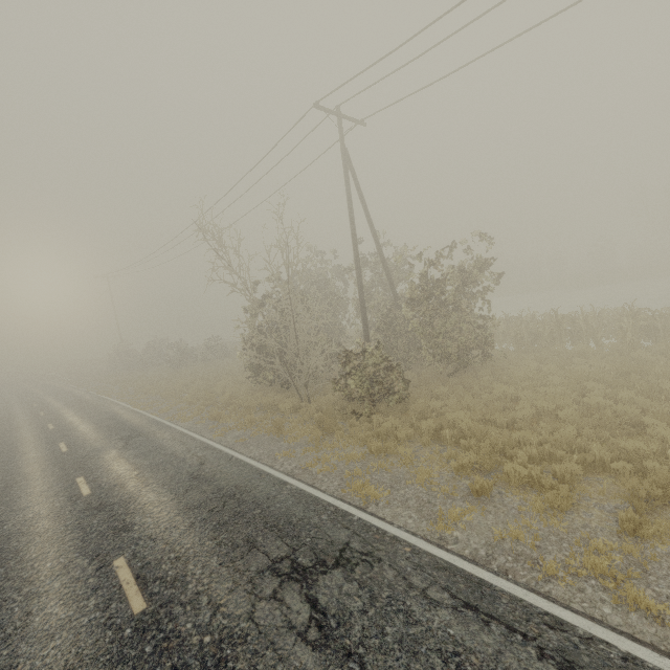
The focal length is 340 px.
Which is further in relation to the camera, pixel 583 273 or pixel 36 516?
pixel 583 273

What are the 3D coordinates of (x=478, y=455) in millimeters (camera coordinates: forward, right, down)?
(7637, 3281, 2756)

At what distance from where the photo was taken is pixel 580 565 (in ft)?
16.0

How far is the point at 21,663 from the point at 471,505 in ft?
24.4

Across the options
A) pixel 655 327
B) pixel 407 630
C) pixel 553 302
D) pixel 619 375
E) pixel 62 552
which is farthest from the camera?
pixel 553 302

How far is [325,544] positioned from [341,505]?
1173 mm

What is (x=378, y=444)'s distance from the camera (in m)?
9.16

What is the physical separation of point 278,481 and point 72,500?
19.5ft

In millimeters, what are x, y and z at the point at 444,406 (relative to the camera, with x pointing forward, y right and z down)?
(11742, 3835, 2514)

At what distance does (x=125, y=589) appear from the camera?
5.67 meters

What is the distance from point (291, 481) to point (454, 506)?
12.8ft

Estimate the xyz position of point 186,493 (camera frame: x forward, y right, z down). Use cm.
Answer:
(853, -377, 404)

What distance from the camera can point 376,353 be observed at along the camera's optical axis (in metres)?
12.3

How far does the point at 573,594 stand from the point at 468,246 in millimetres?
12085

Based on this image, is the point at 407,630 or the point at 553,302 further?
the point at 553,302

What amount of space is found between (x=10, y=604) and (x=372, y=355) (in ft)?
33.9

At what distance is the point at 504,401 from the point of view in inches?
428

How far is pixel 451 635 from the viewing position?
4.05 meters

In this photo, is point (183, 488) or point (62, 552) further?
point (183, 488)

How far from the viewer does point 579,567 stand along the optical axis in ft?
15.9

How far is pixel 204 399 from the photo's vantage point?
18594 mm

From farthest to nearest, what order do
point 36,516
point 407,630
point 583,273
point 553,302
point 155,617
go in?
1. point 583,273
2. point 553,302
3. point 36,516
4. point 155,617
5. point 407,630

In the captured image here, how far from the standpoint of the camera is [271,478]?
28.3 feet
